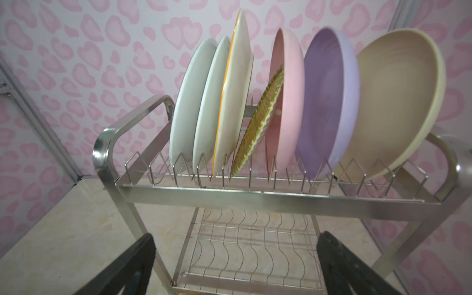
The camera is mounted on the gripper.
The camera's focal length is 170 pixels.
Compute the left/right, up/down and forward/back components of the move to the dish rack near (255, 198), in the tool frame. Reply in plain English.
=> In the gripper's frame, the offset from the fingertips to the dish rack near (255, 198) is 0.9 in right, 1.8 in down and 3.4 in forward.
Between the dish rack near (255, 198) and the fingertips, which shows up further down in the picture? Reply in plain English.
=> In the picture, the fingertips appear further down.
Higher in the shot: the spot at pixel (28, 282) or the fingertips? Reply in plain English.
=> The fingertips are higher in the shot.
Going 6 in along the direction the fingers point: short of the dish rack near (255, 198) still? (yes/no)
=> No
